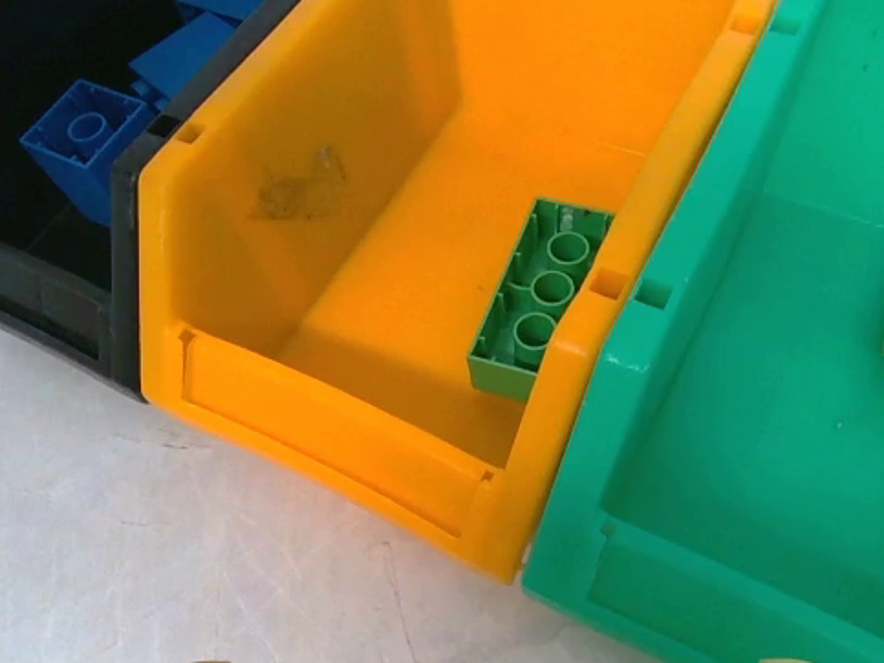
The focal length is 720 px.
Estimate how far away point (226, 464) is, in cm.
23.1
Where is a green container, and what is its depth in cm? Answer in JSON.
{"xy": [775, 489], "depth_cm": 20.6}
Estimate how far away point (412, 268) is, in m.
0.251
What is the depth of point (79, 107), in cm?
25.2
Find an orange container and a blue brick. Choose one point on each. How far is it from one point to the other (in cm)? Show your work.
Orange container: at (335, 209), depth ~ 23.6 cm
Blue brick: at (92, 123), depth ~ 25.0 cm
Offset in the image plane ~ 9.5 cm
Depth offset = 25.0 - 23.6 = 1.4 cm
Total distance = sqrt(offset in the image plane**2 + depth offset**2) = sqrt(9.5**2 + 1.4**2) = 9.6 cm
